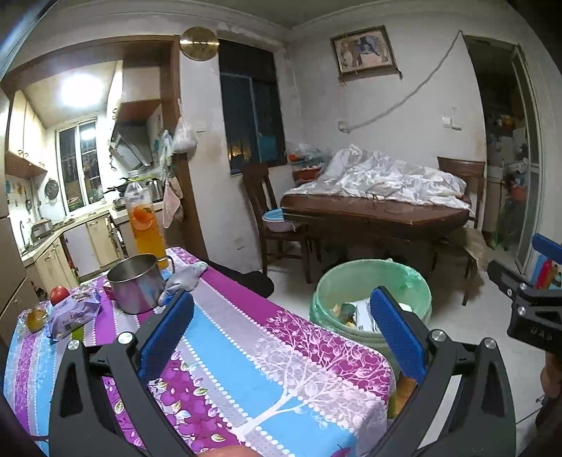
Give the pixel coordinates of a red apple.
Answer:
(59, 294)

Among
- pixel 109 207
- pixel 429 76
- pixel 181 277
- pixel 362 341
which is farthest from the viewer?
pixel 109 207

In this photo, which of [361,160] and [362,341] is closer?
[362,341]

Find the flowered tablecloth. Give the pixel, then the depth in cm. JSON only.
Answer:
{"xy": [245, 368], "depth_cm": 26.2}

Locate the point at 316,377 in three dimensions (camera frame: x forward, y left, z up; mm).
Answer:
(239, -44, -193)

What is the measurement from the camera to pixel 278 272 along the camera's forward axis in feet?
6.362

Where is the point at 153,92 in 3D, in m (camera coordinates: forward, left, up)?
(1.251, 1.073, 1.148)

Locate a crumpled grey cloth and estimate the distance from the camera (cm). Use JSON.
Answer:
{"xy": [184, 277], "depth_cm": 45.1}

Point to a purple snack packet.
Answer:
(71, 312)

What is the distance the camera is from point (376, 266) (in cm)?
50.2

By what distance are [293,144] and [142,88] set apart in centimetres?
166.9

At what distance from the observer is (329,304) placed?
48.5cm

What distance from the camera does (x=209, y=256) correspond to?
1625 millimetres

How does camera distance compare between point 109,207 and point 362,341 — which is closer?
point 362,341

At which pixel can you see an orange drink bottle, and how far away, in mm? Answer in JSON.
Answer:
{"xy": [144, 218], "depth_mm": 509}

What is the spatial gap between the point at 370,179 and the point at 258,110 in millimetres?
1392

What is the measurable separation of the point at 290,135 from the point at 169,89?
4.635 ft

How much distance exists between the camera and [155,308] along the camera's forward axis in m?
0.397

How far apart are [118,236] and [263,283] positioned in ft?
4.070

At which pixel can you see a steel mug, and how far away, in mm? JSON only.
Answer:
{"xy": [137, 285], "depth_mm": 366}

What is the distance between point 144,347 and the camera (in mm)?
60

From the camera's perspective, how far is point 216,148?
5.022ft

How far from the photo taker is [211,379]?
24.1 cm
